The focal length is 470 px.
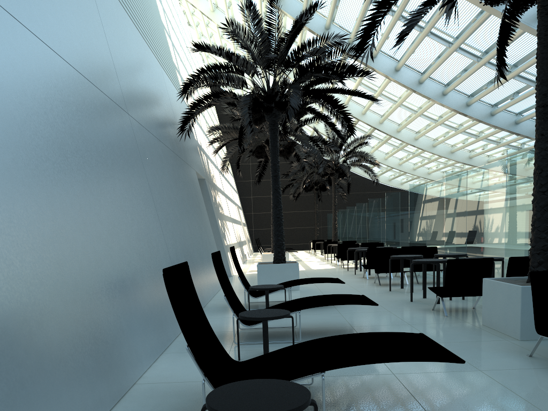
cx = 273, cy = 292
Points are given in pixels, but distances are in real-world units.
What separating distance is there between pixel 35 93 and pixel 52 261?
1543 mm

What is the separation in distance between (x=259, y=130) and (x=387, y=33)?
4977mm

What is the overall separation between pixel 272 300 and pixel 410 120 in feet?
48.7

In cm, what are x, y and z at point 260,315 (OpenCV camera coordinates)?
(-14, 24, 489)

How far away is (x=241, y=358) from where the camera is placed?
5.18 metres

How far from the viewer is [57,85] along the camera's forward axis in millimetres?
4416

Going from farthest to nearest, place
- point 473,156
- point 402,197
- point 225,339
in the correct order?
point 473,156 > point 402,197 > point 225,339

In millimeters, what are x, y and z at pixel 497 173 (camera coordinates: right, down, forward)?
(4491, -2380, 9357)

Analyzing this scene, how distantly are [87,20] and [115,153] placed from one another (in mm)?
1890

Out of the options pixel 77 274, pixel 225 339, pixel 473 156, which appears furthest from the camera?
pixel 473 156

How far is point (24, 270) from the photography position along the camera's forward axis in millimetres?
3014

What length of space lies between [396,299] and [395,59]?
38.1ft

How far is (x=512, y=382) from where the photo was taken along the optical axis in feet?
13.3

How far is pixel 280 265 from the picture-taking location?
11.1 meters

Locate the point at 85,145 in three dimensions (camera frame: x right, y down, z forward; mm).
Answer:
(-1921, -1498, 4752)

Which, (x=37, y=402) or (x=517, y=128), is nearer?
(x=37, y=402)

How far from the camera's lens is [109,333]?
162 inches

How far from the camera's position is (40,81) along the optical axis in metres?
4.05

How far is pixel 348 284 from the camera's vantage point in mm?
11842

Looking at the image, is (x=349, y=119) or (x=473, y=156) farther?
(x=473, y=156)

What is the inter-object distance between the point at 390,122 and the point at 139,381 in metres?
21.6

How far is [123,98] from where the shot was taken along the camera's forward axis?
22.6 feet

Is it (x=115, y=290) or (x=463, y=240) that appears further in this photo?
(x=463, y=240)
